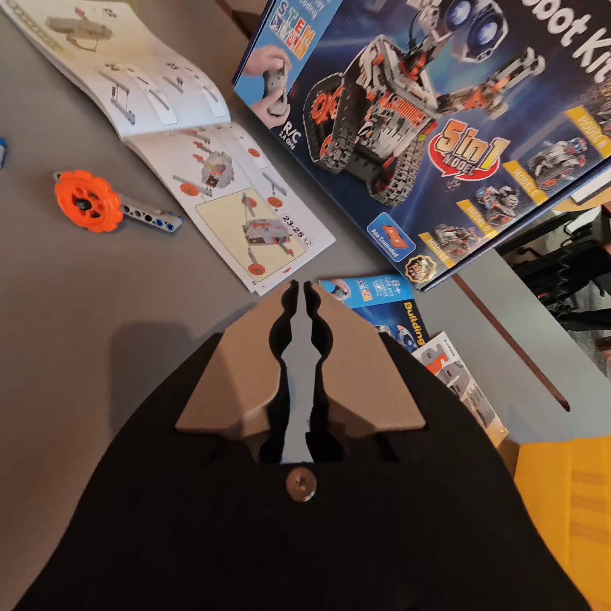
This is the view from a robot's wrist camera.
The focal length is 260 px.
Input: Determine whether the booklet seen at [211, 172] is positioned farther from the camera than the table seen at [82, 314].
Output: Yes
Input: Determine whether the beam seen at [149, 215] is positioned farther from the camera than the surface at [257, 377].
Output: Yes
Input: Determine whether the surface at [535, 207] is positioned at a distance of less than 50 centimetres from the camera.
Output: Yes
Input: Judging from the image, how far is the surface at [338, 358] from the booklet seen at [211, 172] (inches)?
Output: Roughly 9.6 inches
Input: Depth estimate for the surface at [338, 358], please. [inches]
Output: Roughly 3.3 inches
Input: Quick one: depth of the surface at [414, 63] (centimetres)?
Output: Roughly 22.3 centimetres
